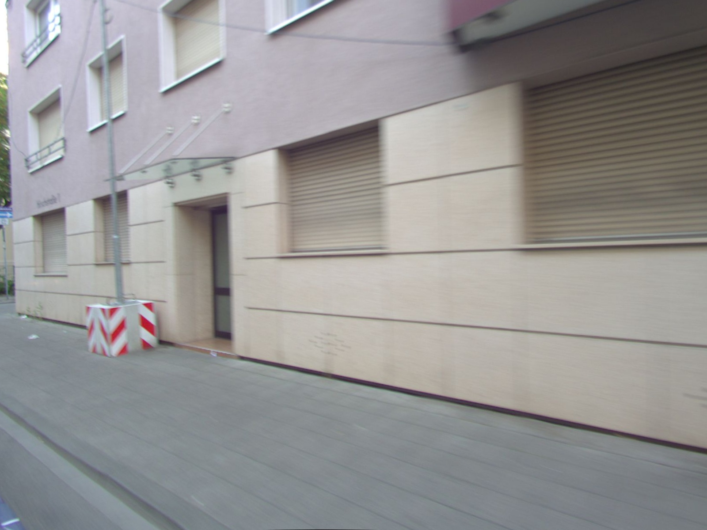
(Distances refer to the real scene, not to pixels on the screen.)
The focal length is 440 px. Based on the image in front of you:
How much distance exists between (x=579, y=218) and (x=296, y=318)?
3139mm

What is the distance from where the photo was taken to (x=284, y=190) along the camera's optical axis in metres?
5.59

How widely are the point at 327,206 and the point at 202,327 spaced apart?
11.3 ft

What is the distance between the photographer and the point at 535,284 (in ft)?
12.0

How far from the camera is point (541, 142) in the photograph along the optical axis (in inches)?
153

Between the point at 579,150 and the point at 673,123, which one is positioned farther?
the point at 579,150

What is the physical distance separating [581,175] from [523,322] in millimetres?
1252

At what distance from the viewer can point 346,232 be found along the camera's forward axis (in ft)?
16.8

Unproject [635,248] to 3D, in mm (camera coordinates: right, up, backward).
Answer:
(1985, 110, -3257)

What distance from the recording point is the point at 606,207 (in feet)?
11.8

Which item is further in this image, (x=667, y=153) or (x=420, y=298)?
(x=420, y=298)

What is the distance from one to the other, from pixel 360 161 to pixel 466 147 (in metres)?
1.37

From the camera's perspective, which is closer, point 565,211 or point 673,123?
point 673,123

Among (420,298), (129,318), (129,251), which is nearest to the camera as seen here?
(420,298)

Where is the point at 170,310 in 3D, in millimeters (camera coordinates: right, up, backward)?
(-3065, -740, -7207)

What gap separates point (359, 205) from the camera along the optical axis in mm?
4994

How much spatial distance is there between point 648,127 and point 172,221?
630 centimetres

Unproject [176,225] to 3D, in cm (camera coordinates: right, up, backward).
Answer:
(-288, 62, -699)

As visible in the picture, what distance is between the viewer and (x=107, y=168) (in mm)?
8477

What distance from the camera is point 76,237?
9.55 metres

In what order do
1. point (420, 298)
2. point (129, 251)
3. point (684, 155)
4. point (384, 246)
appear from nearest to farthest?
1. point (684, 155)
2. point (420, 298)
3. point (384, 246)
4. point (129, 251)

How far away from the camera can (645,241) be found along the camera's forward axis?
3234mm

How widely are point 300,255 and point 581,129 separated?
10.2 feet
